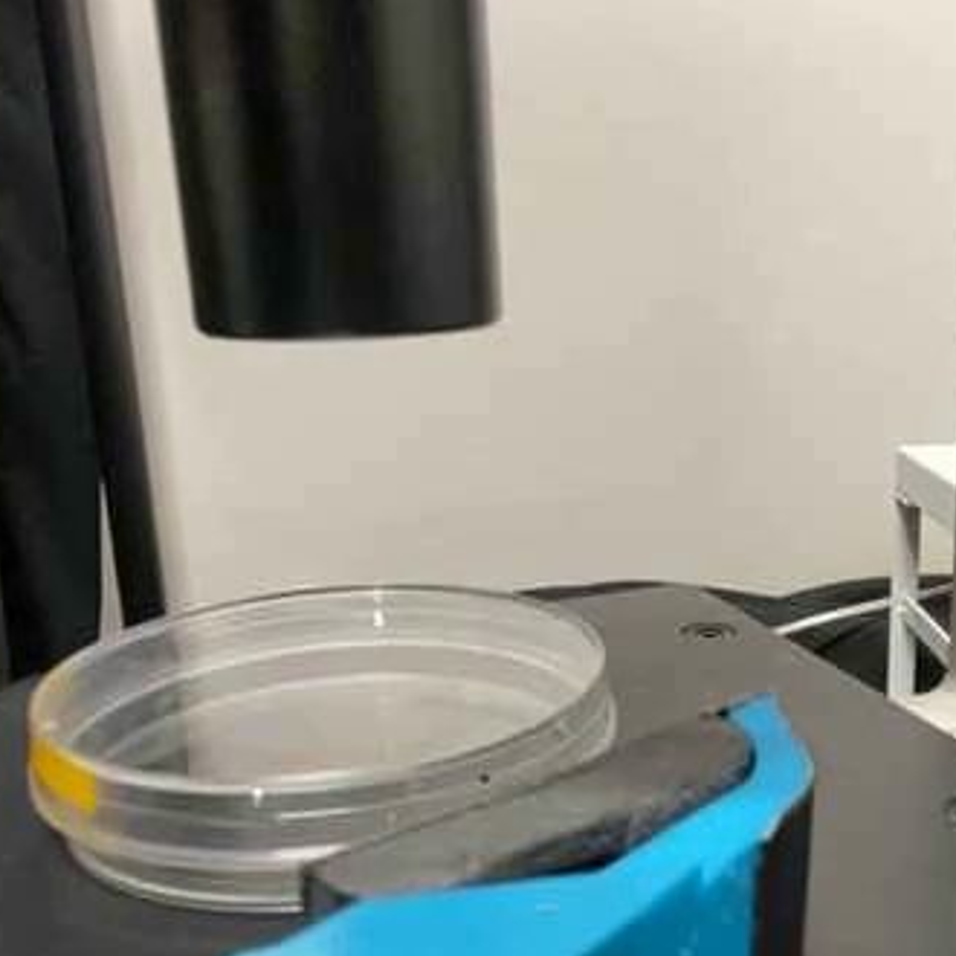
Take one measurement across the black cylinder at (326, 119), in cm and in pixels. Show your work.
Real size: about 4.2 cm
Edge pixels: (172, 126), (487, 112)
Size in the image = sqrt((487 - 172)^2 + (126 - 112)^2) = 315 px
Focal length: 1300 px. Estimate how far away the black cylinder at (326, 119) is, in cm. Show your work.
Depth = focal length * real size / size in the image = 1300 * 4.2 / 315 = 17.3 cm
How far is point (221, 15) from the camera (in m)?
0.167
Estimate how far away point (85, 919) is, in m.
0.182
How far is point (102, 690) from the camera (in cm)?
21.2
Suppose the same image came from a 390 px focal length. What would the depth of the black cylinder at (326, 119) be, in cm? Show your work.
Depth = focal length * real size / size in the image = 390 * 4.2 / 315 = 5.2 cm
